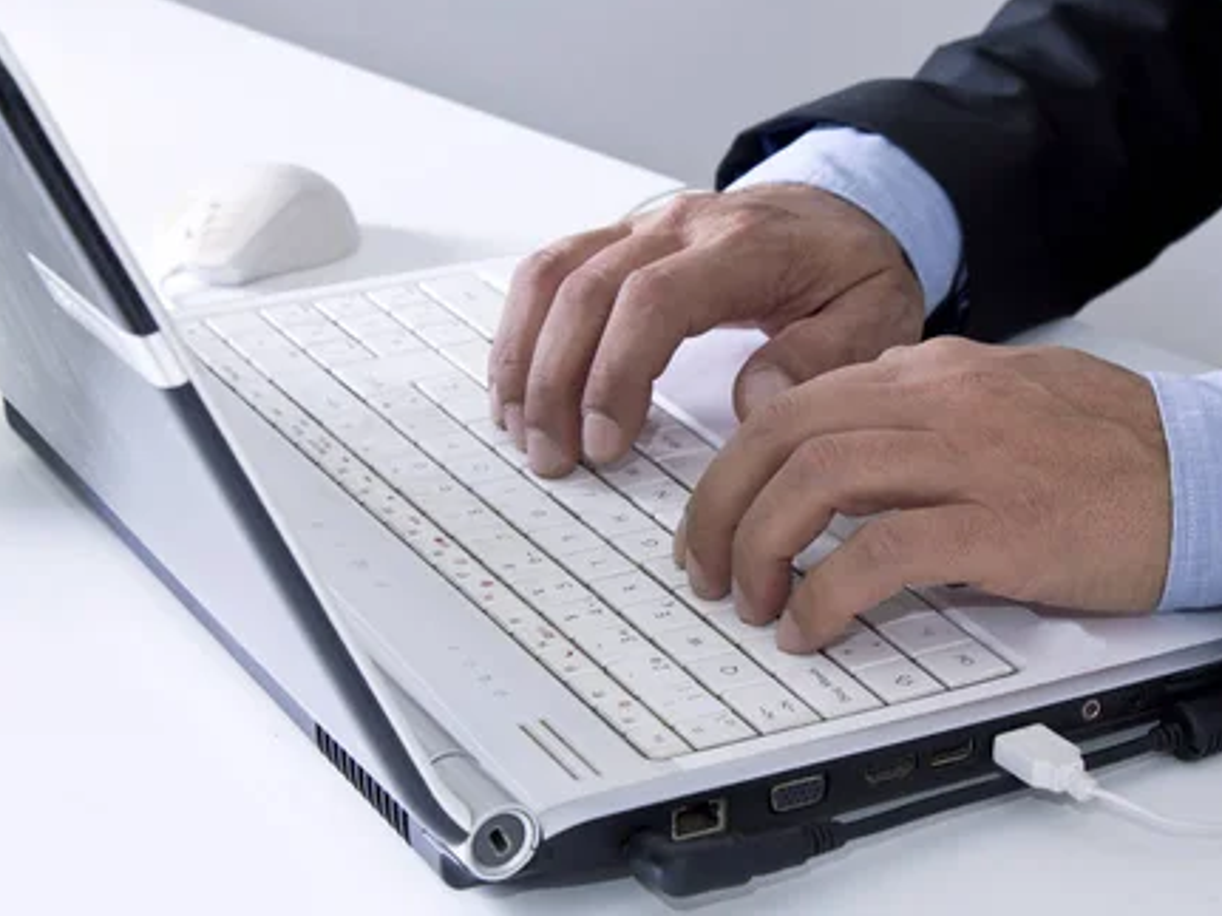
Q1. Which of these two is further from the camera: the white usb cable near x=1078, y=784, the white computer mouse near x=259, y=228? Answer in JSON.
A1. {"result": "white computer mouse"}

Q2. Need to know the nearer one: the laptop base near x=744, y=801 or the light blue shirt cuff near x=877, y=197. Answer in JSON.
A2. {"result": "laptop base"}

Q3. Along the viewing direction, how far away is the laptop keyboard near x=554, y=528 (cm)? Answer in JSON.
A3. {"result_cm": 106.2}

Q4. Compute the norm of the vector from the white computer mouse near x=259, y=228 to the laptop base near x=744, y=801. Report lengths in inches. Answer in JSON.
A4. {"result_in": 18.0}

